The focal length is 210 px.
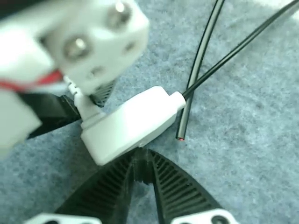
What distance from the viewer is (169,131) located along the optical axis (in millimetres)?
138

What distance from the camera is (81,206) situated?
8.2 cm

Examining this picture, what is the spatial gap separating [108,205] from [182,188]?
3.1cm

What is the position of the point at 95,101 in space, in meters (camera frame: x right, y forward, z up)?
(-0.033, 0.117, 0.006)

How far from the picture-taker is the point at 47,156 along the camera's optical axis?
137 millimetres

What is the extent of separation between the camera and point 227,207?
0.425ft

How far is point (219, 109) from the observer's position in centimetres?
13.8

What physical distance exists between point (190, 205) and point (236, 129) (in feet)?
0.231

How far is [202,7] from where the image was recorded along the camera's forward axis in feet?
0.487

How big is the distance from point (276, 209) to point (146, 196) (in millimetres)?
80

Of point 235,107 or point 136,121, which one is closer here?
point 136,121

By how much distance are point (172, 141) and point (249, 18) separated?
10.0cm

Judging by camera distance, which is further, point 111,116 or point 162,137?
point 162,137

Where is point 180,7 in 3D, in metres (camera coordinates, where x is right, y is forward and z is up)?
(0.018, 0.149, 0.074)

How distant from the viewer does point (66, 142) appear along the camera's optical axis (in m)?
0.138

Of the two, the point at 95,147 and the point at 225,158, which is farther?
the point at 225,158

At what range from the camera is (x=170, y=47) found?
0.145m

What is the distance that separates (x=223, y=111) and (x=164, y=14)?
0.259 feet

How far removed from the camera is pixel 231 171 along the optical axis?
13.2cm

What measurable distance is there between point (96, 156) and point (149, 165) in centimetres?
2.8

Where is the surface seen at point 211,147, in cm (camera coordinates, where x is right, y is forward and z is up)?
(3.6, 13.5, -2.2)
